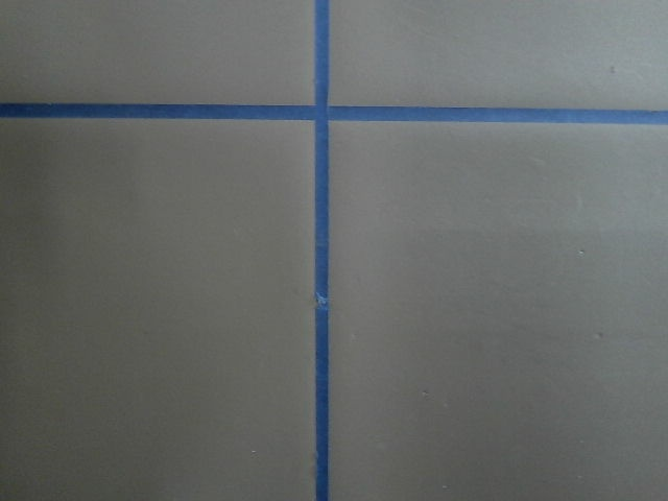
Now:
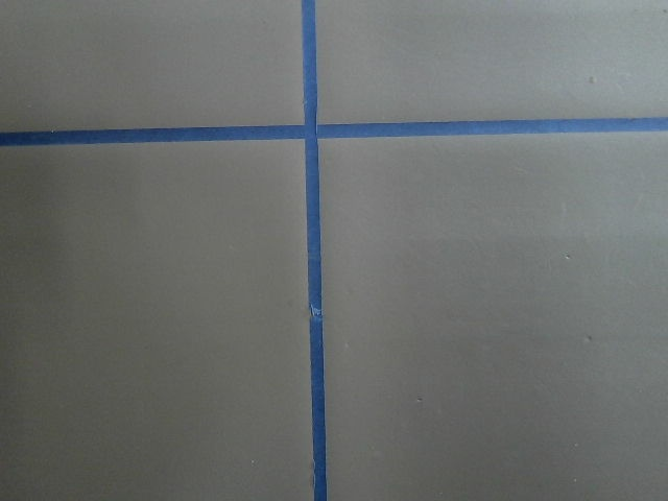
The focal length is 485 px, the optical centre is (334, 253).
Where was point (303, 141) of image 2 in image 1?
[312, 123]
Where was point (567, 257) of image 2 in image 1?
[580, 251]
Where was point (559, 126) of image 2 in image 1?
[578, 116]
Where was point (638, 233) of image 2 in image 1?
[653, 228]
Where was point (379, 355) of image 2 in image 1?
[385, 346]
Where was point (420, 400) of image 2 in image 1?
[425, 393]
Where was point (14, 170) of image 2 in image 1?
[7, 144]
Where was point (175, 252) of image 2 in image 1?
[177, 234]
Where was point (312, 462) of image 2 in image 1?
[313, 455]
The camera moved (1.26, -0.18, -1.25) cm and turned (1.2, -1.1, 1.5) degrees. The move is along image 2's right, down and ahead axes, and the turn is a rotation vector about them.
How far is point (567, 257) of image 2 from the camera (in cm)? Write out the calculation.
Same point in image 1: (580, 251)
Lens distortion: small
Corrected for the turn = (580, 251) rotated by (-1.2, 1.1, -1.5) degrees = (592, 255)
Disparity in x = 592 - 567 = 25 px
Pixels from centre = 592 - 334 = 258 px
Depth = (focal length * move right - pixels from centre * move ahead) / disparity = (485 * 1.26 - 258 * (-1.25)) / 25 = (611.1 - (-322.5)) / 25 = 933.6 / 25 = 37.3 cm
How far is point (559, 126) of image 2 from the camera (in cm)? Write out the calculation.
Same point in image 1: (578, 116)
Lens distortion: small
Corrected for the turn = (578, 116) rotated by (-1.2, 1.1, -1.5) degrees = (585, 119)
Disparity in x = 585 - 559 = 26 px
Pixels from centre = 585 - 334 = 251 px
Depth = (focal length * move right - pixels from centre * move ahead) / disparity = (485 * 1.26 - 251 * (-1.25)) / 26 = (611.1 - (-313.75)) / 26 = 924.85 / 26 = 35.6 cm
